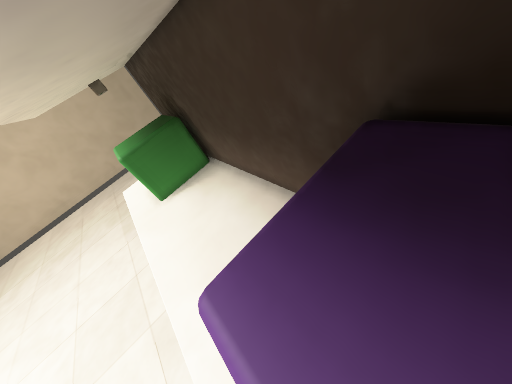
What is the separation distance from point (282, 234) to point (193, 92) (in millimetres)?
580

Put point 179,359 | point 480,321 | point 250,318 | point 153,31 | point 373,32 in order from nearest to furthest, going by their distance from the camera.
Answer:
point 480,321 → point 250,318 → point 373,32 → point 153,31 → point 179,359

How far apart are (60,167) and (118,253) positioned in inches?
115.72

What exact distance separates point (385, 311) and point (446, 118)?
0.20 metres

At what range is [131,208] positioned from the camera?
972 mm

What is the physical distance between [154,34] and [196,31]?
22.0cm

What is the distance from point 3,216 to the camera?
3698 mm

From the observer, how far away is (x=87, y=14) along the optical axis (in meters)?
0.21

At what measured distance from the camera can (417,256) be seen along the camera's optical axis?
0.13 m

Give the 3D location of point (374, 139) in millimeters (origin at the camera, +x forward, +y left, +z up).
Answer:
(214, -121, 54)

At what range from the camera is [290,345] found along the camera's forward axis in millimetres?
122

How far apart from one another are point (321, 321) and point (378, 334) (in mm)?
29

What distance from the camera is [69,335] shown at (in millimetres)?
1760

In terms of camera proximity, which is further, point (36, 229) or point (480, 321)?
point (36, 229)

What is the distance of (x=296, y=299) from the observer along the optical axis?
0.455 ft

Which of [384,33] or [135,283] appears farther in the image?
[135,283]

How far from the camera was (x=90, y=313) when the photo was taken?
1.84 meters

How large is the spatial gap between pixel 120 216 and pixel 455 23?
11.515ft

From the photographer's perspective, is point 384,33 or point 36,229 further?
point 36,229

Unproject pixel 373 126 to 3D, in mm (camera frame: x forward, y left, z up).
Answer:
(229, -128, 72)

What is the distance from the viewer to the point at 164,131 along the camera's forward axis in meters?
0.81

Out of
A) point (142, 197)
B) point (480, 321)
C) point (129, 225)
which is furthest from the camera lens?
point (129, 225)

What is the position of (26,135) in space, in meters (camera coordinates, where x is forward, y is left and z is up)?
(3.563, 3.907, 0.962)
